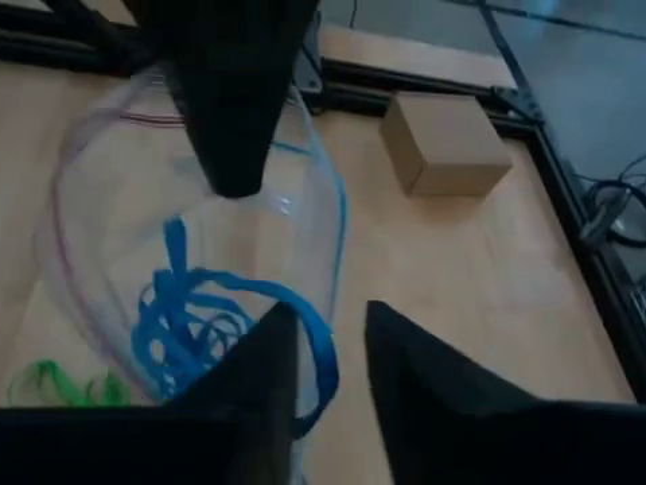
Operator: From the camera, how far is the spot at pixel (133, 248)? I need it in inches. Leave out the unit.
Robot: 14.1
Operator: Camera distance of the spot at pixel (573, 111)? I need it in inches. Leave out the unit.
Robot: 89.7
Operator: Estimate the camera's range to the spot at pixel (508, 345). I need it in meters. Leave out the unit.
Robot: 0.406
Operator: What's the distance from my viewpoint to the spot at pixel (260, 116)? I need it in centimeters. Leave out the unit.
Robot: 12.9
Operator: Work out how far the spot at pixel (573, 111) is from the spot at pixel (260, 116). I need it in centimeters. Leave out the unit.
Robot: 256.9
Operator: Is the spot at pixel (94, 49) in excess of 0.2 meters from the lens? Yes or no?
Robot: yes
